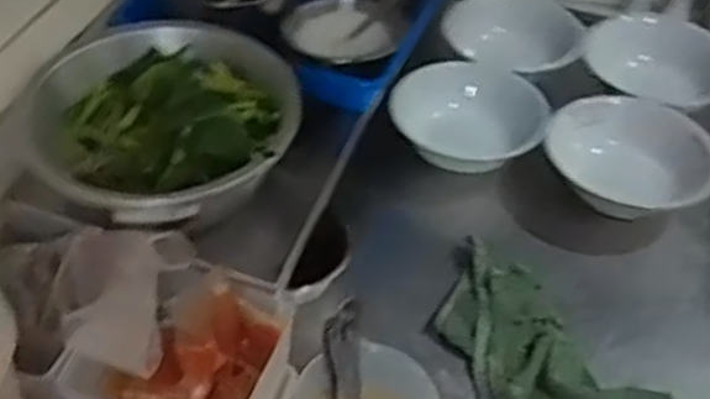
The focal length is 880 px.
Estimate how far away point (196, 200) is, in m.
0.69
